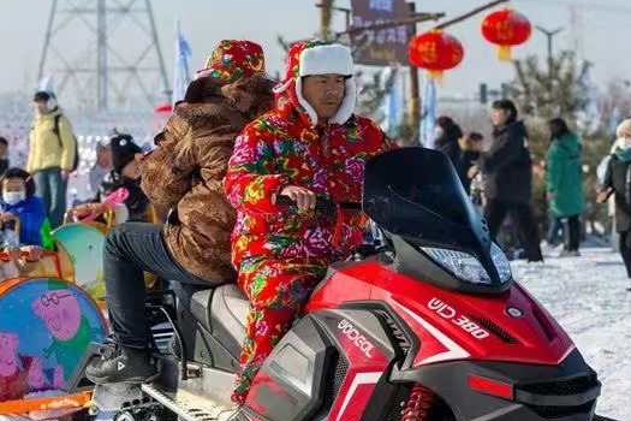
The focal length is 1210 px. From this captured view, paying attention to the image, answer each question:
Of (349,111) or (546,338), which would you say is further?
(349,111)

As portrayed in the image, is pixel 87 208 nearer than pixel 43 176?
Yes

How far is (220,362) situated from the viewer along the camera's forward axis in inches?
192

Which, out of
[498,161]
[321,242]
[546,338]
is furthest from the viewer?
[498,161]

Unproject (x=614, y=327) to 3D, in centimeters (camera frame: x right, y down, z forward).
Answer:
(221, 87, 894)

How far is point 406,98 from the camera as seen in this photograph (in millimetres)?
28230

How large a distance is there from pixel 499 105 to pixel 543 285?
2.59 meters

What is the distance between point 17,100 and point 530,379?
216 feet

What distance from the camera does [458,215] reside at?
402 cm

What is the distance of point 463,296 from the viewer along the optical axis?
3.86 m

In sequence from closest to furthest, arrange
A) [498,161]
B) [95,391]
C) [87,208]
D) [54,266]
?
[95,391] < [54,266] < [87,208] < [498,161]

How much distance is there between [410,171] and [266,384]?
0.95 metres

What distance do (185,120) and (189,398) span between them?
115 cm

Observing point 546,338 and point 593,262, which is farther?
point 593,262

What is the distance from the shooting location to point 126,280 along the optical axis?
17.0ft

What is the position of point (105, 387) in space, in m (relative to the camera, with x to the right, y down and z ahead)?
(-0.94, 0.79, 5.37)

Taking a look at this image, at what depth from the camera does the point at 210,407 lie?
485 cm

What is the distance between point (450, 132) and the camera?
13844 mm

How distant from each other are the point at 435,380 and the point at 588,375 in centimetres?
50

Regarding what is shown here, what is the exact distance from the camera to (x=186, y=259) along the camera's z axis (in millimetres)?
4834

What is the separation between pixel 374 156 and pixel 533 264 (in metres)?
9.70

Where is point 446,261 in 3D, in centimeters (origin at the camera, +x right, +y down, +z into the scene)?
(42, 16, 390)

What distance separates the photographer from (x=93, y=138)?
25819 mm
